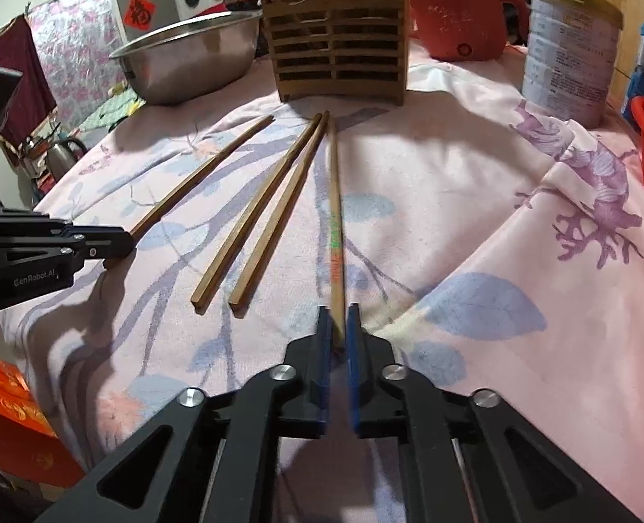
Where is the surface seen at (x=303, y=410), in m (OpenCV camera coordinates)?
(-0.005, 0.040, 0.073)

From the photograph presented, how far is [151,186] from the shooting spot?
8.96 inches

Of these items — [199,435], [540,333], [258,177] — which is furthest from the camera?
[258,177]

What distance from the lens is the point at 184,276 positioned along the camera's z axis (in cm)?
16.0

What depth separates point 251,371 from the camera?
0.121 m

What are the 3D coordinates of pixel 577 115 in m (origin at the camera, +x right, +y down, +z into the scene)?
(0.300, -0.167, 0.217)

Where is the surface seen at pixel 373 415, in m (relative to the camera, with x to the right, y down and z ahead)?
(0.013, 0.041, 0.070)

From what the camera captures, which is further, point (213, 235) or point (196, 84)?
point (196, 84)

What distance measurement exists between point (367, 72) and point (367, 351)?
26.9 cm

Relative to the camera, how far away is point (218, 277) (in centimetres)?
15.6

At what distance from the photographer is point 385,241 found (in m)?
0.157

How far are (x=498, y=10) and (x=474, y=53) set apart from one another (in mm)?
93

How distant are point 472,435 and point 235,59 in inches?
18.90

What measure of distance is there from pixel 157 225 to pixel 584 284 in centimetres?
28.2

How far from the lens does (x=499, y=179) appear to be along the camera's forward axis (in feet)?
0.582

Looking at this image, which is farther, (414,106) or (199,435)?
(414,106)

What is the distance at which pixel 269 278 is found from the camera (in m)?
0.152

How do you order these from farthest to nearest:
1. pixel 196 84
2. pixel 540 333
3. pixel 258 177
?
pixel 196 84 → pixel 258 177 → pixel 540 333

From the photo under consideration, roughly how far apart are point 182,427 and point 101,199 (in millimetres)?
279

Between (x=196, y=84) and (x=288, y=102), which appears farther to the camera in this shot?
(x=196, y=84)

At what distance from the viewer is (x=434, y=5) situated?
0.284 meters

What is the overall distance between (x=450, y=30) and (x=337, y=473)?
1.660ft

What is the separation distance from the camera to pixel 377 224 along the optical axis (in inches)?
6.51
